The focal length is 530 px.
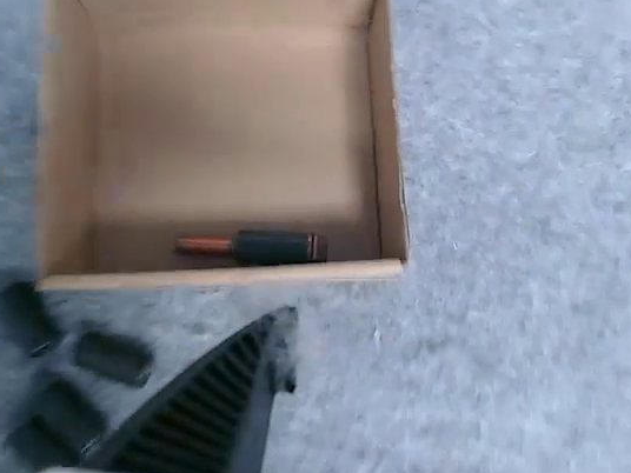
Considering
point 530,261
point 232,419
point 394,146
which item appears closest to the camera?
point 232,419

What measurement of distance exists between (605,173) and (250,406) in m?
0.272

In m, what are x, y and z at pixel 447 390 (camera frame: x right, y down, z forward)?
(0.068, 0.079, 0.272)

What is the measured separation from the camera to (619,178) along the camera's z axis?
0.967 feet

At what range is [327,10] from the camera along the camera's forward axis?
11.06 inches

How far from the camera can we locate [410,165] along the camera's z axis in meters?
0.291

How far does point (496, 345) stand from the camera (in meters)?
0.277

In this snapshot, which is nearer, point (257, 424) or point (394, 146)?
point (257, 424)

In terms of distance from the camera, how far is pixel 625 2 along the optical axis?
0.313 meters

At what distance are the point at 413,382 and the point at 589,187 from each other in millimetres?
147

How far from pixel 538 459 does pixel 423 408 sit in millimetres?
64

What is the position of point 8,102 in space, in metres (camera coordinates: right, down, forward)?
(-0.163, -0.071, 0.288)

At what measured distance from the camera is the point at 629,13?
31.2cm

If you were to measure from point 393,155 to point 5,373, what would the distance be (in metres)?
0.216

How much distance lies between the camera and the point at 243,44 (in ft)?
0.973

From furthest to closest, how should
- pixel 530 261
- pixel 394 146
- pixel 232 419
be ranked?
pixel 530 261, pixel 394 146, pixel 232 419

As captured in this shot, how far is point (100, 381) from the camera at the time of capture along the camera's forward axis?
268 mm

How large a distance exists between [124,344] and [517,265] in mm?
208

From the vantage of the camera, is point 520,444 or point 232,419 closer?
point 232,419

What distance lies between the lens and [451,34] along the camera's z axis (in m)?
0.305

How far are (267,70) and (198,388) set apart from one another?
0.231 meters

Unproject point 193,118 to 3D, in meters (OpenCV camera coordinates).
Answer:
(-0.066, -0.064, 0.290)

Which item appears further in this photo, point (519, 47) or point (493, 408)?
point (519, 47)
